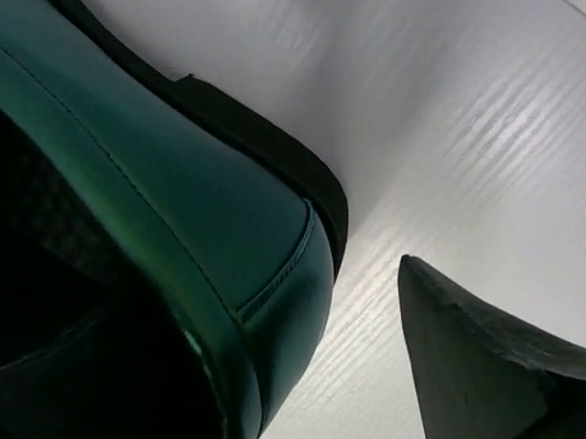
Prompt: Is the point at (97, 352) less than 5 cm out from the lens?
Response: No.

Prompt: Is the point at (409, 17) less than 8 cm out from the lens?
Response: No.

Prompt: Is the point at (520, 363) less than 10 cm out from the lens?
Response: Yes.

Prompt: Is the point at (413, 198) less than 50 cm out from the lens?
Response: Yes.

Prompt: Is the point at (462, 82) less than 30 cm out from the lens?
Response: Yes.

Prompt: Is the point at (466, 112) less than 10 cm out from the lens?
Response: No.

